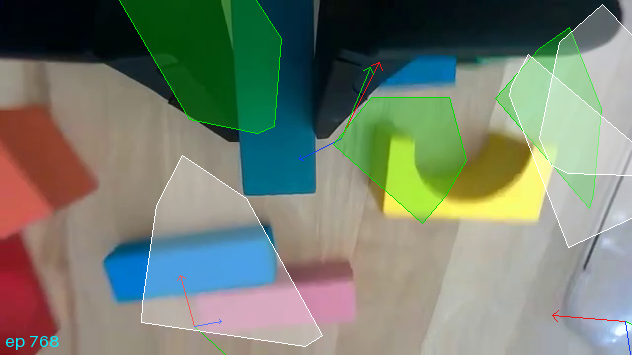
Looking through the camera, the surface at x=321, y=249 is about 15.8 cm away.
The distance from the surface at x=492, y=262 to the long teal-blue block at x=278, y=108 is 13.6 cm.
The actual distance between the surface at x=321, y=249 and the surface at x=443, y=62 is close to 9.9 cm.
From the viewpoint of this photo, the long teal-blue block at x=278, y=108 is 9.4 cm away.
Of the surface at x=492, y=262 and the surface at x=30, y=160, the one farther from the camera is the surface at x=492, y=262.
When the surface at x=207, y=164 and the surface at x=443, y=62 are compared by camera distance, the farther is the surface at x=207, y=164.
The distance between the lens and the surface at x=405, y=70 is 10.6 cm.
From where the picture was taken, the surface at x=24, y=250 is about 15.3 cm away.
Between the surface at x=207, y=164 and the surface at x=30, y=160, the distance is 6.4 cm.
